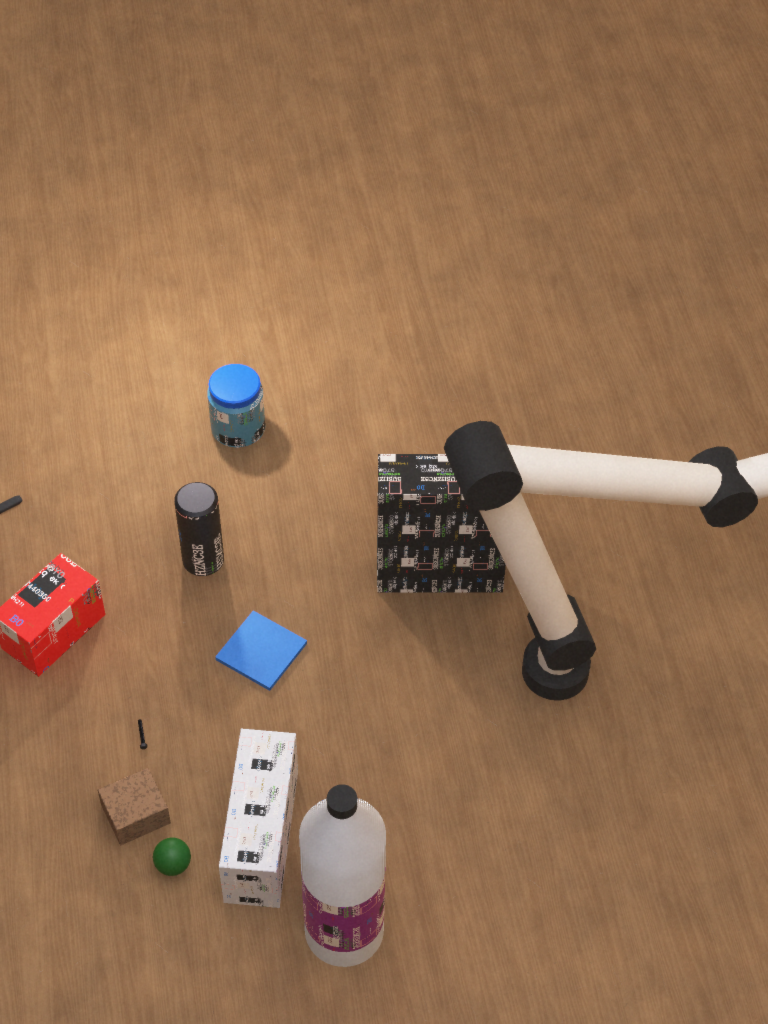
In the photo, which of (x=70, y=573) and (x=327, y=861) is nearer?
(x=327, y=861)

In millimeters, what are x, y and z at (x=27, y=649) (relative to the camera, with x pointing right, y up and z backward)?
(-424, -164, -2221)

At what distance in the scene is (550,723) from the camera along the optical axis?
223.2 cm

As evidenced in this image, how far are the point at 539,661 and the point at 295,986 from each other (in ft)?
1.592

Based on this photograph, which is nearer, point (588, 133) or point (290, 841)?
point (290, 841)

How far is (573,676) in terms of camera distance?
223.0 cm

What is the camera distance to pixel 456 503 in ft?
7.185

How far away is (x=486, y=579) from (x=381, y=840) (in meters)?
0.523

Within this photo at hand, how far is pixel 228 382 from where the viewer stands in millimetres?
2418

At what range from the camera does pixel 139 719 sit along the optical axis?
2.222 metres

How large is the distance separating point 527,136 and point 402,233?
0.283 meters

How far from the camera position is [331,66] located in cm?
292.9

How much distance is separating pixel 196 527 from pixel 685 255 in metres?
0.881

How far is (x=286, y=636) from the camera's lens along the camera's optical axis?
229.2cm

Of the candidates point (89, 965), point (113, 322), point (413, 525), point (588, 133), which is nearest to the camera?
point (89, 965)

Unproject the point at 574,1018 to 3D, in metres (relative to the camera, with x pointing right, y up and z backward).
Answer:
(0.206, -0.547, -2.015)

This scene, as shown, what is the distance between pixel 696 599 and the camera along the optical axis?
2.339 m
